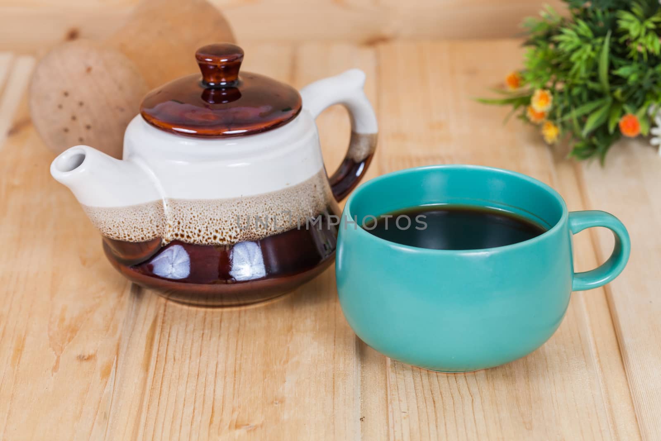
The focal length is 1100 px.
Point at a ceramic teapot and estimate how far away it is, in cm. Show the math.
Pixel: (222, 184)
Endpoints: (98, 229), (375, 125)
Apparent size = √((375 - 98)² + (229 - 125)²) = 296 px
Physical size ≈ 13.8 cm
Depth = focal length · physical size / apparent size = 1100 · 13.8 / 296 = 51.3 cm
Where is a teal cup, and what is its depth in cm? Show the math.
Pixel: (464, 280)
Endpoints: (338, 282), (627, 254)
Apparent size = √((627 - 338)² + (282 - 254)²) = 290 px
Physical size ≈ 12.3 cm
Depth = focal length · physical size / apparent size = 1100 · 12.3 / 290 = 46.7 cm
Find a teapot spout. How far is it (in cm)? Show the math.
Pixel: (103, 178)
Endpoints: (51, 164), (160, 196)
Apparent size = √((160 - 51)² + (196 - 164)²) = 114 px
Physical size ≈ 5.1 cm
Depth = focal length · physical size / apparent size = 1100 · 5.1 / 114 = 49.2 cm
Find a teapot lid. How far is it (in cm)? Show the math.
Pixel: (221, 98)
Endpoints: (141, 102), (300, 96)
Apparent size = √((300 - 141)² + (102 - 96)²) = 159 px
Physical size ≈ 7.4 cm
Depth = focal length · physical size / apparent size = 1100 · 7.4 / 159 = 51.2 cm
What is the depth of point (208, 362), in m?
0.508
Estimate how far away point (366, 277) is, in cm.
46.7
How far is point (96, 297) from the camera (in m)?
0.557
